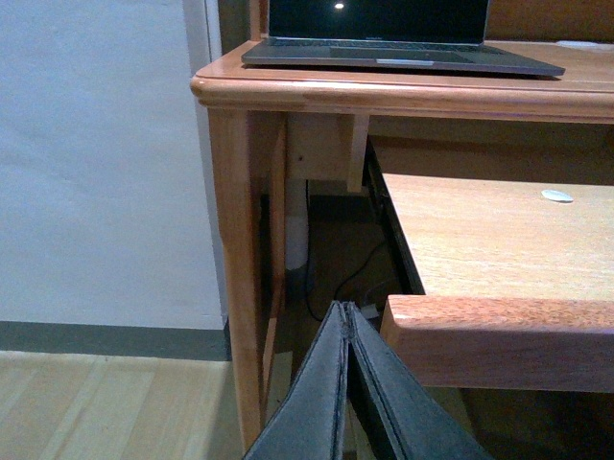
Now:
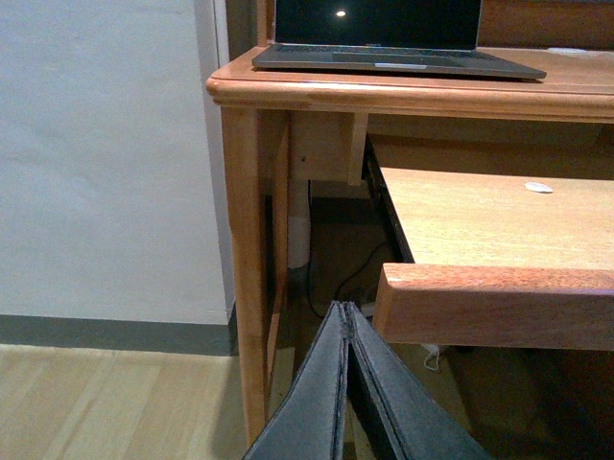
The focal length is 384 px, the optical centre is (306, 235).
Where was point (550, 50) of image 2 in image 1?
[559, 43]
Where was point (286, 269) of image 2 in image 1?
[283, 271]
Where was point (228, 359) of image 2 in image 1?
[224, 365]
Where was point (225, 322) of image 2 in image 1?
[221, 327]
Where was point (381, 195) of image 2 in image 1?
[384, 207]
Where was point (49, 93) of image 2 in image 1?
[30, 91]
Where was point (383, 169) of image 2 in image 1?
[386, 175]
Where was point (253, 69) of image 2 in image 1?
[243, 66]
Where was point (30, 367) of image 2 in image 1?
[19, 374]
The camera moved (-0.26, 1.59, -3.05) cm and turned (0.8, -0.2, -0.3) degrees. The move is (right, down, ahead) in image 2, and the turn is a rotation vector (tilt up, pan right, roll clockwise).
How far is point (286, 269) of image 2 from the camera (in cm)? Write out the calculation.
Match in image 1: (283, 271)
Lens distortion: small
Corrected for the turn = (283, 271) rotated by (-0.8, 0.2, 0.3) degrees = (284, 276)
Shift in y = 276 - 269 = 7 px, too small to triangulate
Depth by eye ~ 111.0 cm
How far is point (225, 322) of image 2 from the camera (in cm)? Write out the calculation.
Match in image 1: (221, 327)
Lens distortion: small
Corrected for the turn = (221, 327) rotated by (-0.8, 0.2, 0.3) degrees = (222, 332)
Shift in y = 332 - 322 = 10 px
Pixels from centre = 332 - 235 = 97 px
Depth = (focal length * move down - pixels from centre * move ahead) / shift = (384 * 1.59 - 97 * (-3.05)) / 10 = (610.56 - (-295.85)) / 10 = 906.41 / 10 = 90.6 cm
